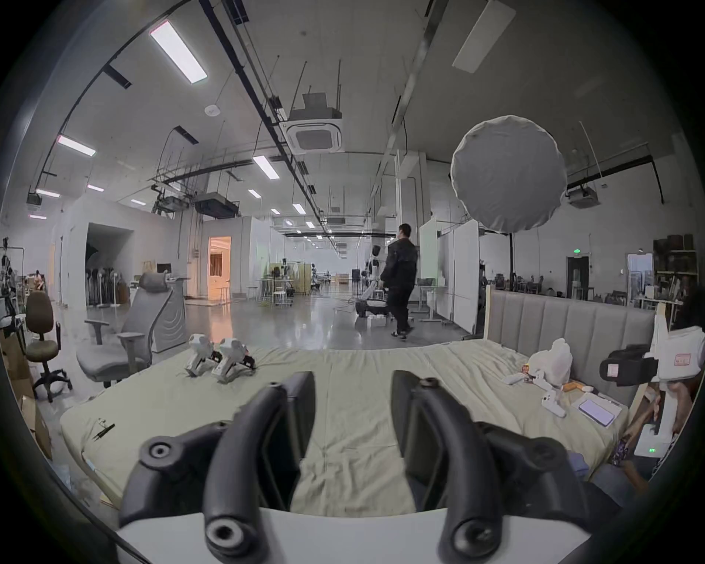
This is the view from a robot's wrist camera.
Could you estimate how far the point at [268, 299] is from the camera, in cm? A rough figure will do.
around 614 centimeters
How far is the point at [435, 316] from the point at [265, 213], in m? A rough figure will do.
around 7.05 meters
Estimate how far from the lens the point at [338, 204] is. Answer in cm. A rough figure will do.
around 843 centimeters
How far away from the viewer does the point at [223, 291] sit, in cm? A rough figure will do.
around 640 centimeters
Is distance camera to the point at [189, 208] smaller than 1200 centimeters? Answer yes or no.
yes
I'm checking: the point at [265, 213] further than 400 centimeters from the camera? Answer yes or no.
yes
